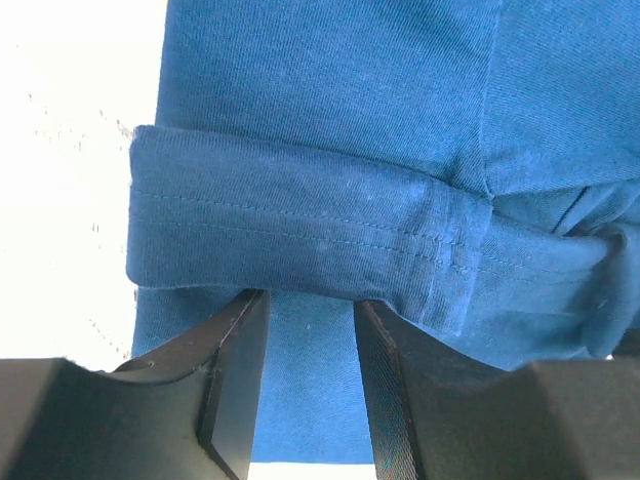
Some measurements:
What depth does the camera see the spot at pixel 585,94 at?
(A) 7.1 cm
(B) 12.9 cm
B
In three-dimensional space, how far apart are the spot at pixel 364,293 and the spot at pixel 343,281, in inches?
0.4 in.
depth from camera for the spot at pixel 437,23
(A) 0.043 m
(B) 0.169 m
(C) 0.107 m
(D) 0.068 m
C
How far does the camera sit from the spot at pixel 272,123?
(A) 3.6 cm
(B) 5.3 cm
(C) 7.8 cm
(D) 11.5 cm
D
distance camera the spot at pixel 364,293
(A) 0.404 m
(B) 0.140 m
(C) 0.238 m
B
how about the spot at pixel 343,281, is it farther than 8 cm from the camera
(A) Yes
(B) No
A
